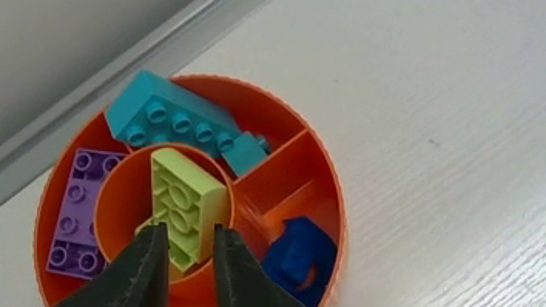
Gust hitting the purple plastic brick located at (74,255) on its centre-facing side: would it move left or right in the photo?
left

If a robot mixed up left and right and fetched what it thought was the right one of the purple plastic brick located at (74,255) and the lime plastic brick located at (187,195) in this image, which would it bring, the lime plastic brick located at (187,195) or the purple plastic brick located at (74,255)?
the purple plastic brick

To spot the lime plastic brick located at (187,195) near the beginning of an edge-to-edge sweep of the photo, should the sweep begin at the right or left edge?
left

